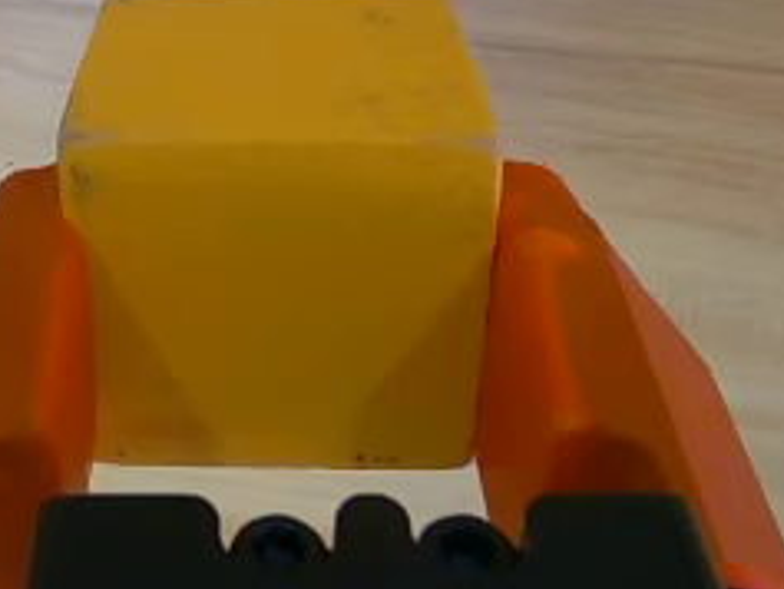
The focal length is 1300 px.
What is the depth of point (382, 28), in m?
0.141
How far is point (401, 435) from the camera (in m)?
0.135
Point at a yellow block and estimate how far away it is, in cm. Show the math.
Pixel: (279, 153)
Endpoints: (77, 228), (494, 228)
Apparent size = 494 - 77 = 417 px
Real size: about 4.0 cm
Distance = focal length * real size / apparent size = 1300 * 4.0 / 417 = 12.5 cm
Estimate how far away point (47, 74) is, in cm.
25.9
